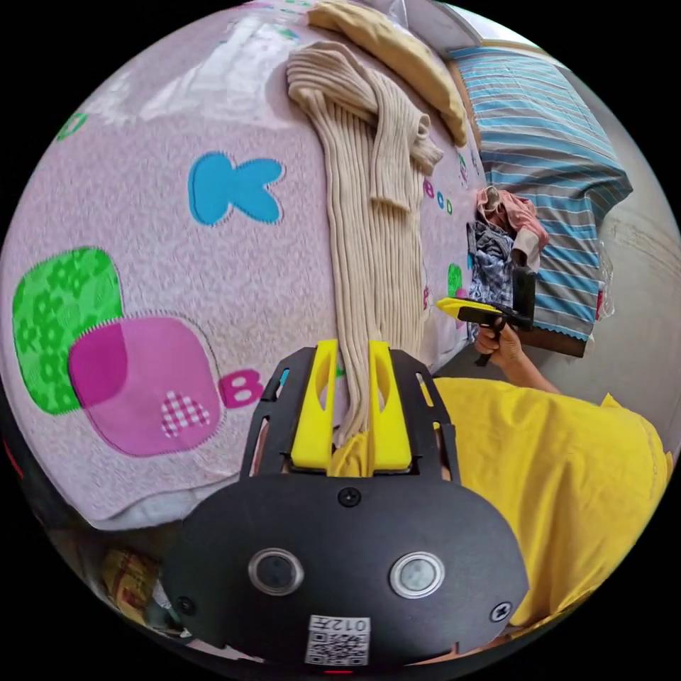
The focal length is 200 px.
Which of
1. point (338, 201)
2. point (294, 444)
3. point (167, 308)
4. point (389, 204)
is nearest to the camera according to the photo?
point (294, 444)

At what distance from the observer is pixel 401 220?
0.273 meters

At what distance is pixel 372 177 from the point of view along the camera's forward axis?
0.697 ft

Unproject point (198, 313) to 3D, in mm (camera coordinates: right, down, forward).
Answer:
(-120, -27, 139)

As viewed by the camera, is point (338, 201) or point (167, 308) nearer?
point (167, 308)

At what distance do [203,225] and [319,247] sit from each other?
0.399 feet

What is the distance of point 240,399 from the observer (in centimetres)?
18.0

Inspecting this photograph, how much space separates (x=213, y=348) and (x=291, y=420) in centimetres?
12.5

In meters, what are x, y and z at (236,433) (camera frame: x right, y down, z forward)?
(-0.113, 0.092, 0.181)

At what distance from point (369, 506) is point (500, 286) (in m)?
0.914

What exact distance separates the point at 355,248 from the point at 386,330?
0.414 feet

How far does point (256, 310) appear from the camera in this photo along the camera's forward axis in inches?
6.86

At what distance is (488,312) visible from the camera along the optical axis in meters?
0.273

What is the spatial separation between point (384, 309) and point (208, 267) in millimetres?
221

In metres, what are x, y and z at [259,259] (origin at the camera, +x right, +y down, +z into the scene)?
(-0.077, -0.080, 0.167)

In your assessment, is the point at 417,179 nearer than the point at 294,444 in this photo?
No

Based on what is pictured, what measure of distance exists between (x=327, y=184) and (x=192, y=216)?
150 millimetres

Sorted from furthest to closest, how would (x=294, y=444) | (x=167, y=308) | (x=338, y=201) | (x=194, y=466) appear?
(x=338, y=201)
(x=194, y=466)
(x=167, y=308)
(x=294, y=444)

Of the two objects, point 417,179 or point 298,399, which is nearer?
point 298,399

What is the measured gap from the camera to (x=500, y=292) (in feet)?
2.175

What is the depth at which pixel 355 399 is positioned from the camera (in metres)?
0.259

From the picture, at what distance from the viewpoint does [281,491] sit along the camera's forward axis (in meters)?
0.047

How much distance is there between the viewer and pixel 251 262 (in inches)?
6.37
